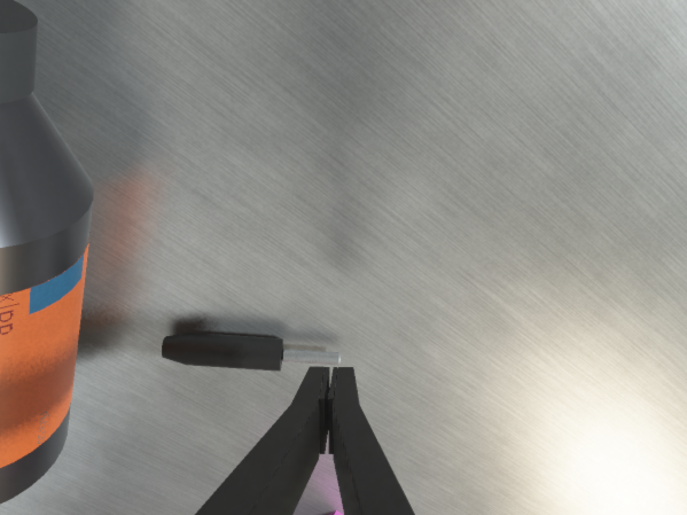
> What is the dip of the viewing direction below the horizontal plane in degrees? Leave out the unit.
59
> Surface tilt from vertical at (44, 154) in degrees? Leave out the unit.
5
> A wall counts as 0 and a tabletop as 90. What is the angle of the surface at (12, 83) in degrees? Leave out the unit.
18
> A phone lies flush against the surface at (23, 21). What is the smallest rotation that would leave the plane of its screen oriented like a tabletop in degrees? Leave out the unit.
90
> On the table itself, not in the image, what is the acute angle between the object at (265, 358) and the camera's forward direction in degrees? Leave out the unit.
88
